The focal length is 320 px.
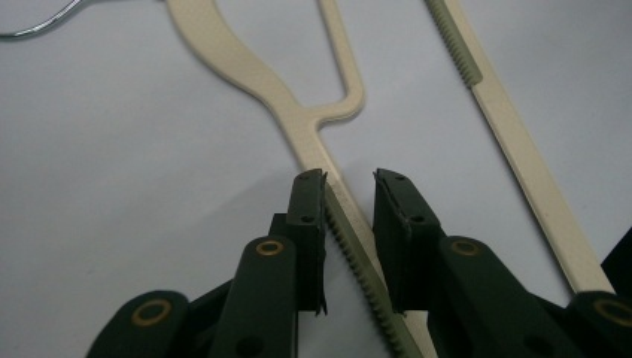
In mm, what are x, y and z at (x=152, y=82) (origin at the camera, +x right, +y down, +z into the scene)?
(-68, -40, 133)

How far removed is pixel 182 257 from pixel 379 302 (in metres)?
0.070

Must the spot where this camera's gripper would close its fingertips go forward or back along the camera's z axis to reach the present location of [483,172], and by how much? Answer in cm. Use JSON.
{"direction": "forward", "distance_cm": 3.6}

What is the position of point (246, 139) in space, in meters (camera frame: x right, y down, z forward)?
(-0.026, -0.015, 0.119)

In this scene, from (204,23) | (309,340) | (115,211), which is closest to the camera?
(309,340)

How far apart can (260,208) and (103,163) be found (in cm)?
6.5

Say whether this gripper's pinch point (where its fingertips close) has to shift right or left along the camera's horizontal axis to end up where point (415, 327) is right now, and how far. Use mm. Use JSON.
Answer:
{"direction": "right", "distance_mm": 21}

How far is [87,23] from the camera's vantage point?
135mm

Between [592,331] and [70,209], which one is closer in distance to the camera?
[592,331]

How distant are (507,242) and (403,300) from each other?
0.079 metres

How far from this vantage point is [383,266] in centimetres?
9.1

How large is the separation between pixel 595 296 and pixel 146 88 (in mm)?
153

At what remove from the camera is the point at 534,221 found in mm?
141

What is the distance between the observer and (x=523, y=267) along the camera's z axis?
0.130 meters

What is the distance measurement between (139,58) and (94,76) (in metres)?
0.019

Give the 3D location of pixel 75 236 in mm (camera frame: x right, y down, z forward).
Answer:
(-85, 20, 113)

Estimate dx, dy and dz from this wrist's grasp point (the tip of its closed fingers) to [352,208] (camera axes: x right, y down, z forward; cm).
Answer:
(0.4, 0.3, 0.4)

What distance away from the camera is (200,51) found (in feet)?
0.456

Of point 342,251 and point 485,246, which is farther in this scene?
point 342,251

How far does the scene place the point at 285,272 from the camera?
6.4 cm

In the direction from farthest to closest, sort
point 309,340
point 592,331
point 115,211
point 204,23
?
1. point 204,23
2. point 115,211
3. point 309,340
4. point 592,331

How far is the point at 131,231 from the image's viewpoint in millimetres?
116

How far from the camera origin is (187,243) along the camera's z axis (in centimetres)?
11.7

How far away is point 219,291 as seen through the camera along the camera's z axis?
2.67 inches

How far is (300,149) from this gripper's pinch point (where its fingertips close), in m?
0.025

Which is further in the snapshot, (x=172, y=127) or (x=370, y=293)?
(x=172, y=127)

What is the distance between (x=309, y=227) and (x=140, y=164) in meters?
0.082
